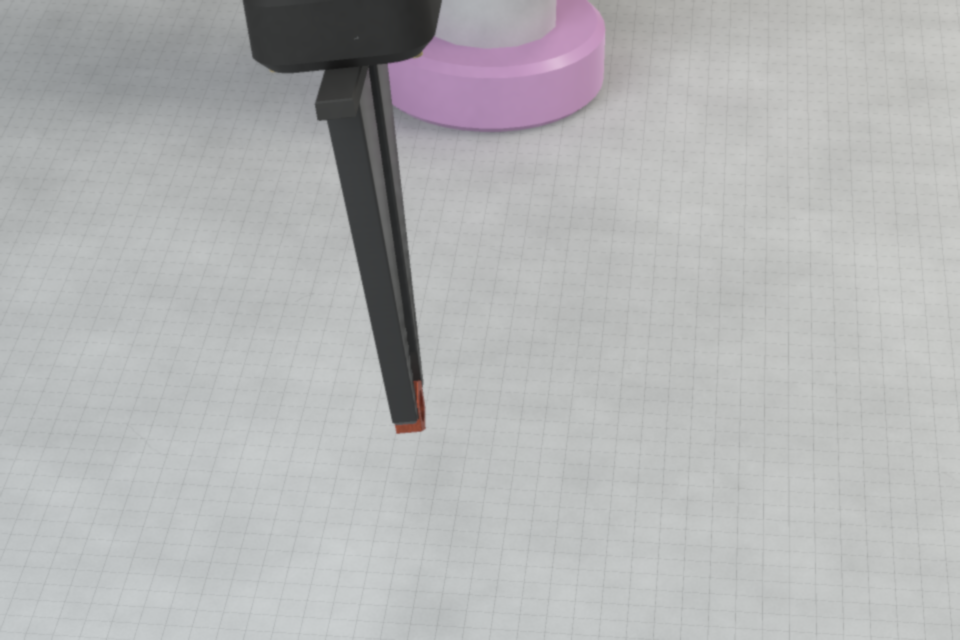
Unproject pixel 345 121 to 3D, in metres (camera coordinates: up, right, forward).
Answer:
(0.058, -0.039, 0.825)

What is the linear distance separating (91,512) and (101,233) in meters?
0.22

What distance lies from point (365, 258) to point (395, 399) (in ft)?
0.18

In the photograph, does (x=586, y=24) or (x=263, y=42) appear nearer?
(x=263, y=42)

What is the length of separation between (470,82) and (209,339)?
21.9 centimetres

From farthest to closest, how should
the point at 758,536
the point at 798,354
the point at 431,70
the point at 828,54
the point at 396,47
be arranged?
the point at 828,54 → the point at 431,70 → the point at 798,354 → the point at 758,536 → the point at 396,47

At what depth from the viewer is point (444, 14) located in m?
1.36

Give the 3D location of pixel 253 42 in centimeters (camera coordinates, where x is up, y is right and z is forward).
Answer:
(8.2, -6.7, 83.1)

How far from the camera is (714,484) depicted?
1.11 metres

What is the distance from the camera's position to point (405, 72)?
1.36 metres

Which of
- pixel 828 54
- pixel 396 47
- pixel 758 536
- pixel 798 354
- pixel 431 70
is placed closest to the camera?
pixel 396 47

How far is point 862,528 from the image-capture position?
1.09 m

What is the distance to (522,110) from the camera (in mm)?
1353

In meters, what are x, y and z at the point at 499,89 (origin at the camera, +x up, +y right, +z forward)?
(0.110, 0.009, 1.345)

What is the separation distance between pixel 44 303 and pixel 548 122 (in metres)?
0.28

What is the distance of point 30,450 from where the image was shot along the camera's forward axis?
112.6 cm

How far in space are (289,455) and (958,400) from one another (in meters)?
0.28

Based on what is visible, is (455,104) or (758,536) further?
(455,104)

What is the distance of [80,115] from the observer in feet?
4.50

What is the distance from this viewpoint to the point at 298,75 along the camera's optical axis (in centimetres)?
141.0

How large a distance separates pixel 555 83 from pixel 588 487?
30.4 cm

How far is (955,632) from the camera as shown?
40.62 inches
